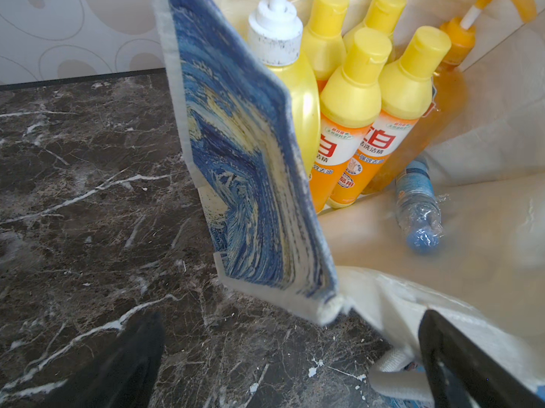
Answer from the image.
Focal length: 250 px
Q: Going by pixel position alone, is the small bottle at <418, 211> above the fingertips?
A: yes
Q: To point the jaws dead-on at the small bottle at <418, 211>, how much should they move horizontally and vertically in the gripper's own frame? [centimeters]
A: right by 15.3; down by 8.0
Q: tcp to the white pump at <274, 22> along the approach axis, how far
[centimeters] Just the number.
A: 11.1
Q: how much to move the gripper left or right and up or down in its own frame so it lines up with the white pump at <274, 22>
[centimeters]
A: left by 0.9; up by 9.8
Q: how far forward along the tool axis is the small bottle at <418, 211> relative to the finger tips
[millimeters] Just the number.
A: 192
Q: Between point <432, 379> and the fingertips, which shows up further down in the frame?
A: point <432, 379>
